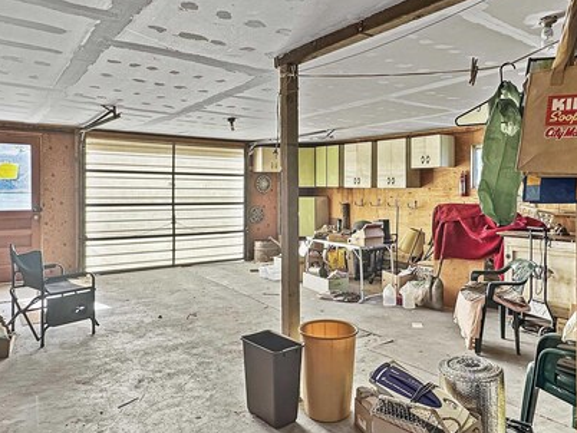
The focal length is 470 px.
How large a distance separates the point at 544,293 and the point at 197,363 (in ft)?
10.6

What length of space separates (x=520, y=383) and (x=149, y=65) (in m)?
3.65

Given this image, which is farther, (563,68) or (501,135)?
(501,135)

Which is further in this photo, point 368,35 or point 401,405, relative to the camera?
point 368,35

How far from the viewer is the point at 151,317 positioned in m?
5.14

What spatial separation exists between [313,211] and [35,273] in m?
5.58

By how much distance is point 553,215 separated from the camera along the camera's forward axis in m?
5.07

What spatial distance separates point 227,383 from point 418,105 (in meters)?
3.53

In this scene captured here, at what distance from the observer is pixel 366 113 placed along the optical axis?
5772 millimetres

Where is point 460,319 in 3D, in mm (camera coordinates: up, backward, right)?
(-951, -4237, 1589)

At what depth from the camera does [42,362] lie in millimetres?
3842

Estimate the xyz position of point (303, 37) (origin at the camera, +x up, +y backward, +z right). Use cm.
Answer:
(113, -304, 10)

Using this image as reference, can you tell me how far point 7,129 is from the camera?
6.92 metres

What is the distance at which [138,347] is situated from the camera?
4.17 m

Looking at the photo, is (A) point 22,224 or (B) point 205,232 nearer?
(A) point 22,224

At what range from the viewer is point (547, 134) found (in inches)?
55.0

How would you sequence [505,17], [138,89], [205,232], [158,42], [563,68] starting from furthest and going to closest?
[205,232]
[138,89]
[158,42]
[505,17]
[563,68]

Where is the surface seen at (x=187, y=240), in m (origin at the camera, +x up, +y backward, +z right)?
(-0.43, -8.47, -1.78)

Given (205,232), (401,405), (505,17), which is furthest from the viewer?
(205,232)

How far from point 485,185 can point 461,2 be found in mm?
919

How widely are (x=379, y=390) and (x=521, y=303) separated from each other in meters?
2.48

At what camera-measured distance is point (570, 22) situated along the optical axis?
1.41 metres

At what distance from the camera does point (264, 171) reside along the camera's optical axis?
29.6ft
